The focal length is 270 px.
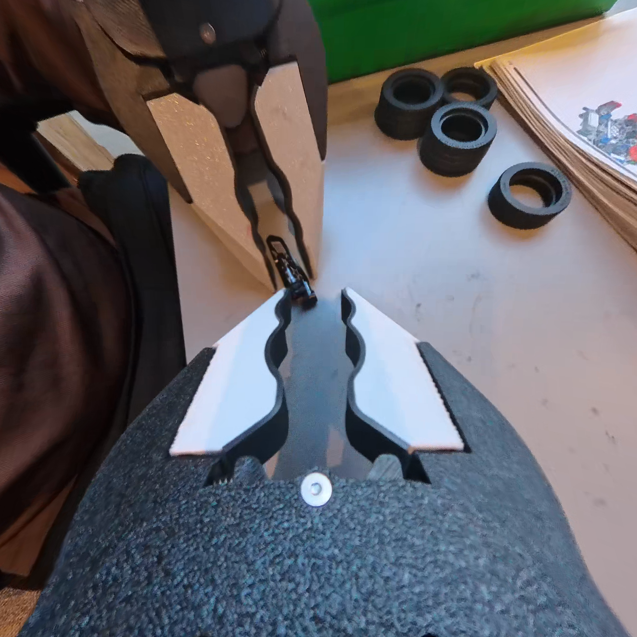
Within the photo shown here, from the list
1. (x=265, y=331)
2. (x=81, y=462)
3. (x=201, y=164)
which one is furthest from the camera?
(x=81, y=462)

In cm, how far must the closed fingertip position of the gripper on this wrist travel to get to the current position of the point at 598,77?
26.4

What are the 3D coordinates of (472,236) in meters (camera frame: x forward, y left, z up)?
(0.175, -0.101, 0.054)

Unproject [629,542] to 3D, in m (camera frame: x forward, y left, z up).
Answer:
(0.124, -0.144, -0.103)

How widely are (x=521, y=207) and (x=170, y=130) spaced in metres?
0.194

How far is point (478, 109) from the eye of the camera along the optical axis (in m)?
0.177

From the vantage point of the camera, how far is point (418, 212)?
0.183 meters

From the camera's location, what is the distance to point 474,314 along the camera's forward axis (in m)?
0.160

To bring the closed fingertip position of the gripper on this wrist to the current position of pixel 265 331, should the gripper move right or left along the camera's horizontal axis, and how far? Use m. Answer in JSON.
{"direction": "left", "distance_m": 0.020}

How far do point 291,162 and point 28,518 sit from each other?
1.066 ft

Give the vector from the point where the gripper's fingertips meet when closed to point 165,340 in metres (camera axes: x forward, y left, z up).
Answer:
(0.102, 0.146, -0.035)

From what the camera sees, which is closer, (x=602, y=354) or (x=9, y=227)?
(x=602, y=354)

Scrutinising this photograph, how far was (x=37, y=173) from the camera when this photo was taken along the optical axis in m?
0.355

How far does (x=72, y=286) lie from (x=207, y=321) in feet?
0.413

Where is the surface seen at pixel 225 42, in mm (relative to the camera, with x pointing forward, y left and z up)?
(108, 38, 112)

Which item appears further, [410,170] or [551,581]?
[410,170]

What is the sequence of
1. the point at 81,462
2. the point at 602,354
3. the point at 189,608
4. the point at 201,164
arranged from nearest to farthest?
the point at 189,608 → the point at 201,164 → the point at 602,354 → the point at 81,462

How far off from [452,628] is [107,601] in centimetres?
4.9

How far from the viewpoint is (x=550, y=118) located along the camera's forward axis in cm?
18.3

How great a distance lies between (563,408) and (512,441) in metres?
0.114

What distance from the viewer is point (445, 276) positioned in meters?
0.168

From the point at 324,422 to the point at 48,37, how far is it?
0.988 feet

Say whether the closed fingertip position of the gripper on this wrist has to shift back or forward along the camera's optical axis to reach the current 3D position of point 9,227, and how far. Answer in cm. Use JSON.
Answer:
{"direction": "forward", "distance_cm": 2.8}

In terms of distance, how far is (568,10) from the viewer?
213 mm

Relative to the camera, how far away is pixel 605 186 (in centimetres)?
16.7

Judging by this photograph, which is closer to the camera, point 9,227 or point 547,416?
point 547,416

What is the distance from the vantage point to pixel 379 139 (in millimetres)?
204
